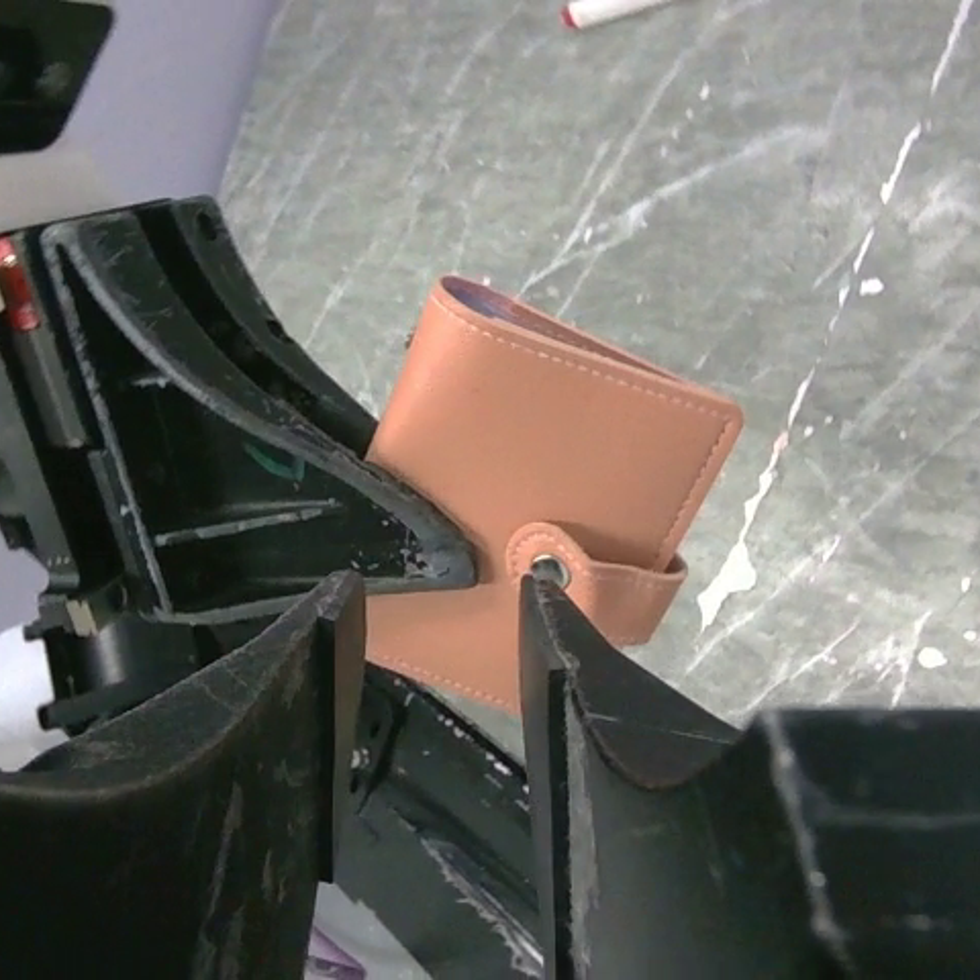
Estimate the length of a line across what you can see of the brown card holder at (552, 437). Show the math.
Actual span: about 8.3 cm
Edges: (370, 453), (685, 573)
Apparent span = sqrt((685 - 370)^2 + (573 - 453)^2) = 337 px
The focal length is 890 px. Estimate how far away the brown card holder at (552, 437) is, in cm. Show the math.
Distance from the camera = focal length * actual span / apparent span = 890 * 8.3 / 337 = 21.9 cm
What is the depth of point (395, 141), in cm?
54.9
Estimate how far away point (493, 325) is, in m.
0.19
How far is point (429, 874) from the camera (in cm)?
45.2
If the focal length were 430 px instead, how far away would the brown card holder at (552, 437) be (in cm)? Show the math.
Distance from the camera = focal length * actual span / apparent span = 430 * 8.3 / 337 = 10.6 cm
